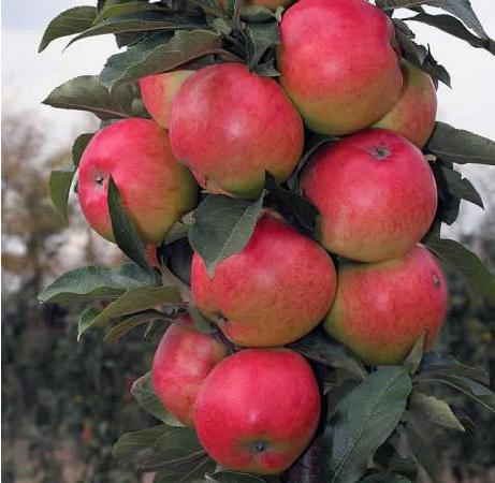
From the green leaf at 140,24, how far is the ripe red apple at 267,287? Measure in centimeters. Just about 15.9 cm.
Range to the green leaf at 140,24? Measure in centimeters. Looks like 80.6 cm.
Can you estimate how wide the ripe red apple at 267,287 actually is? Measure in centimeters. 7.7 cm or so.
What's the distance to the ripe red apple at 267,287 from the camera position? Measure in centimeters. About 80.7 cm from the camera.
